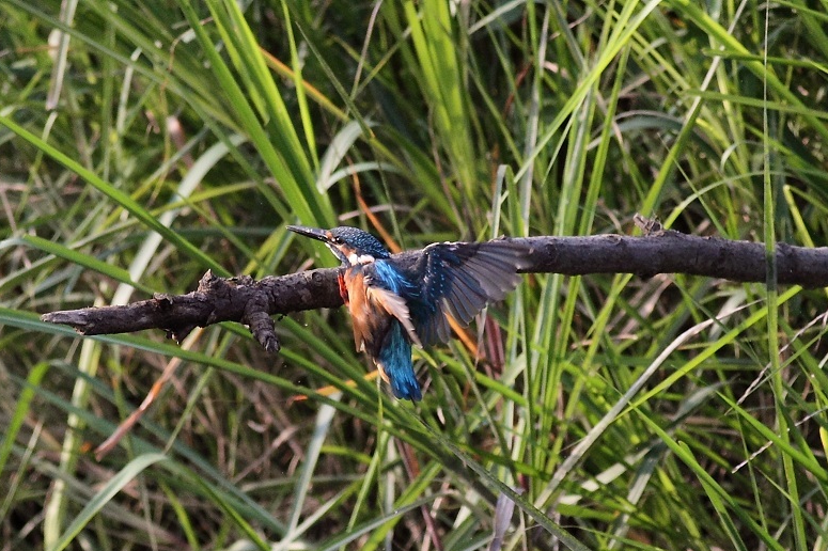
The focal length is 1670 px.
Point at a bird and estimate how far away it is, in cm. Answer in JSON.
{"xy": [416, 294], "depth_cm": 81.5}
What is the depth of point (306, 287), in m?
0.73
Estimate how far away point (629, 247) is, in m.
0.76
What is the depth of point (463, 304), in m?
0.80
